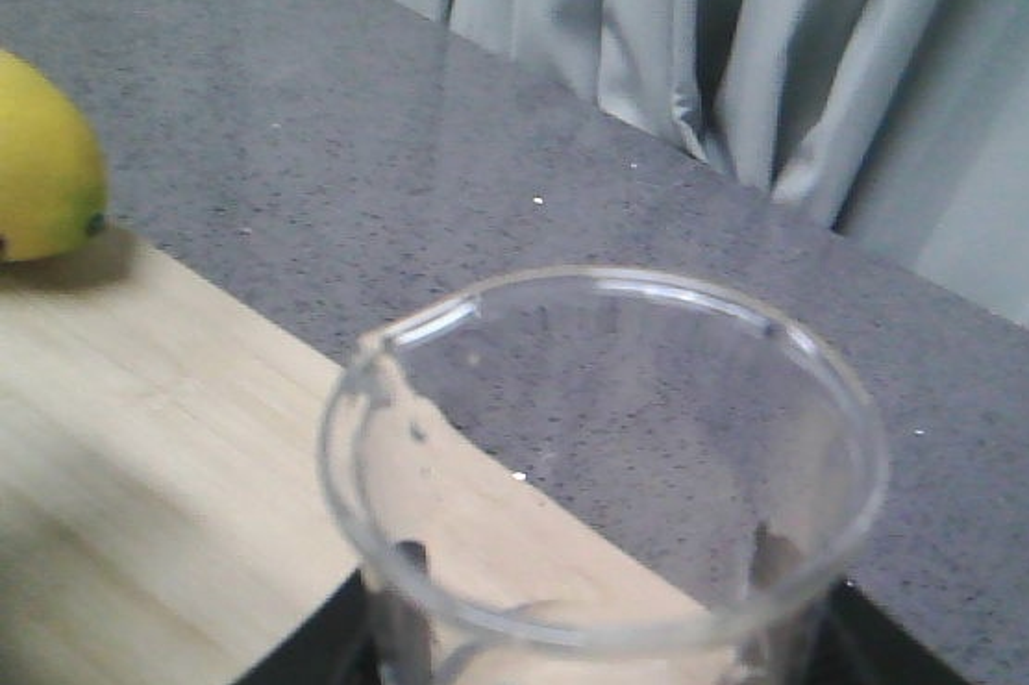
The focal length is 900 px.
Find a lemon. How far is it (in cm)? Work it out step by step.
Pixel: (50, 156)
Edge pixels: (53, 86), (53, 254)
Apparent size = 254 - 86 = 168 px
Real size: about 5.1 cm
Depth = focal length * real size / apparent size = 900 * 5.1 / 168 = 27.3 cm
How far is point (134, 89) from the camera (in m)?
0.43
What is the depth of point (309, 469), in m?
0.26
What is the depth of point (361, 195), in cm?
41.6
